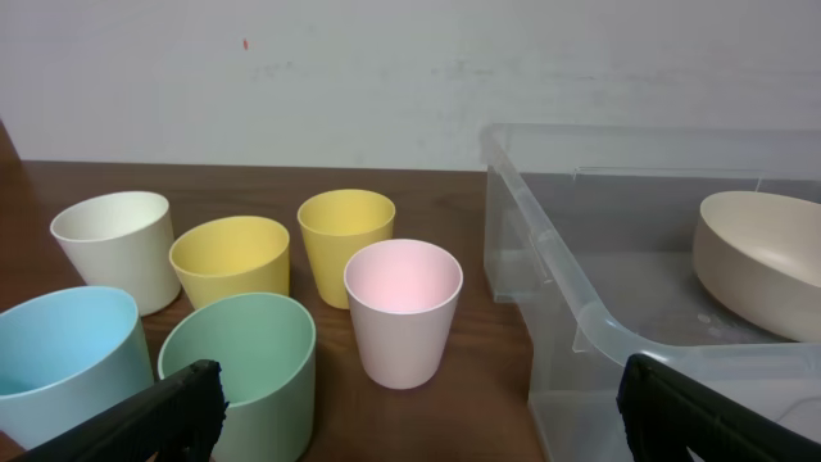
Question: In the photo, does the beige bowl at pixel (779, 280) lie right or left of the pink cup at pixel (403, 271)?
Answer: Right.

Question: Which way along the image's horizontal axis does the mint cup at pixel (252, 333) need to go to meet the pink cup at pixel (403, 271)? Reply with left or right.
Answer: Right.

